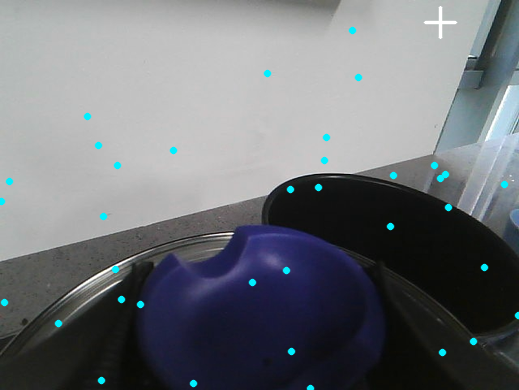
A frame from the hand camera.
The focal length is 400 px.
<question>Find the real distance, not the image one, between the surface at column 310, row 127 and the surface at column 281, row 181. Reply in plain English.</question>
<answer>It's about 8.7 cm.</answer>
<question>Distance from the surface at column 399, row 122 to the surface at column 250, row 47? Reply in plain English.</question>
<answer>About 36.5 cm, straight-line.</answer>
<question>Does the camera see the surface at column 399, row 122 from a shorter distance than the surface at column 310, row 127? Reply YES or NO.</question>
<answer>NO</answer>
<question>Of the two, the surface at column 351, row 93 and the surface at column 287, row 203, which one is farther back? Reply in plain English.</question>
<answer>It's the surface at column 351, row 93.</answer>
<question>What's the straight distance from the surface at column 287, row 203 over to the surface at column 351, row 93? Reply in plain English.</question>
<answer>31.5 cm or so.</answer>
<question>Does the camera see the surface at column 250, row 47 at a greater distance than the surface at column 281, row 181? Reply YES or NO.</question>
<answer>NO</answer>
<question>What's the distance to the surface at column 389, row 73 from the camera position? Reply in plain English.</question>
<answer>Roughly 61.1 cm from the viewpoint.</answer>
